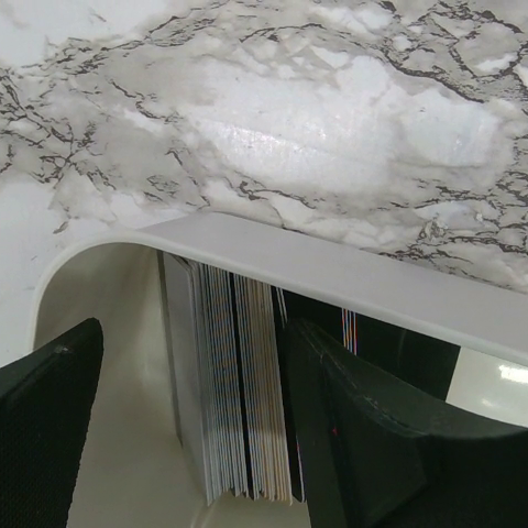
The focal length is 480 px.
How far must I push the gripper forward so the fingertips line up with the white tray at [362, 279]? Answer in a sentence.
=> Looking down the gripper's axis, the fingertips are behind the white tray at [362, 279] by 9 mm.
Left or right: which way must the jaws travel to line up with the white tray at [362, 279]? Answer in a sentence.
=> The white tray at [362, 279] lies to the gripper's right.
